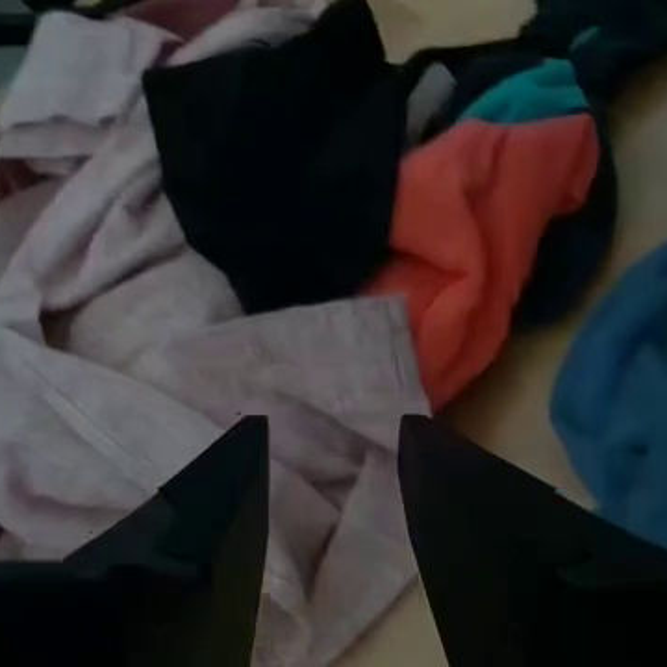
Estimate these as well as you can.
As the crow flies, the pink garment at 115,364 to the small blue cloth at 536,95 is 19.8 cm.
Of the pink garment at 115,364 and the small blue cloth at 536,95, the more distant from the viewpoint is the pink garment.
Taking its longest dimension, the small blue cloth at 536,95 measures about 3.9 cm.
